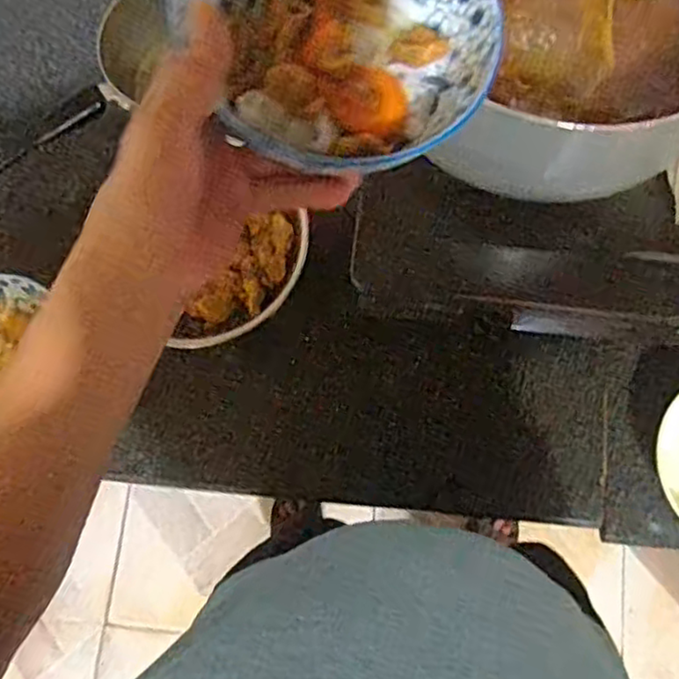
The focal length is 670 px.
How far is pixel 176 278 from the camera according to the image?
0.348 m

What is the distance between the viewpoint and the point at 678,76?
0.558 metres

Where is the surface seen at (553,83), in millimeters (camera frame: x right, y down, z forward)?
(175, -209, 526)

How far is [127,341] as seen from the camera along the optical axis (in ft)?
1.124

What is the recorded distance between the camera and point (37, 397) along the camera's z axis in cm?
33.0

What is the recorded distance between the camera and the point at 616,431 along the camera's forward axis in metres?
0.687

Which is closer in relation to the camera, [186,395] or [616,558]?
[186,395]

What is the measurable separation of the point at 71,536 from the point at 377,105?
280 mm

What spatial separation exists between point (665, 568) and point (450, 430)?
84.7 cm

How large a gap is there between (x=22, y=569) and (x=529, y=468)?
1.680ft

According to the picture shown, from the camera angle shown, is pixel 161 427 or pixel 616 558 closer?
pixel 161 427

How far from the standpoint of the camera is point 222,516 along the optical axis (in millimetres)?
1360

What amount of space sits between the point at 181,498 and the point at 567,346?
0.910 metres

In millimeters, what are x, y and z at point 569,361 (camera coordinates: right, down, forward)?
(242, 23, 692)

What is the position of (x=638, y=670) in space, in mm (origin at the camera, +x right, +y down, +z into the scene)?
(561, 618, 1249)

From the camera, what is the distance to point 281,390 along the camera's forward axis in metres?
0.721

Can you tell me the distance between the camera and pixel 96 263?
32.4cm

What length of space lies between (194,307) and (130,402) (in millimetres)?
374

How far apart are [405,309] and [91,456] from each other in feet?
1.386

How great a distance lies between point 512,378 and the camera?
28.18 inches

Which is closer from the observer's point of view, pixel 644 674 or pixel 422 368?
pixel 422 368
